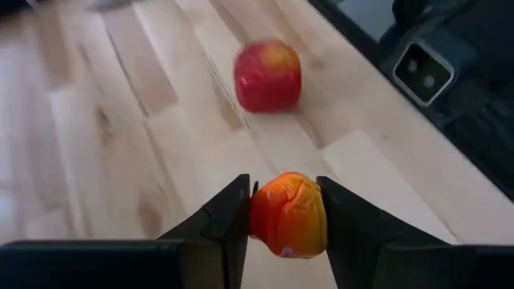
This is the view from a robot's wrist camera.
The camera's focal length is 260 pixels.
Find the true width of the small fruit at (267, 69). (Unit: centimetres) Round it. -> 5cm
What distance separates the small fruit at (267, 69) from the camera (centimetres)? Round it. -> 20cm
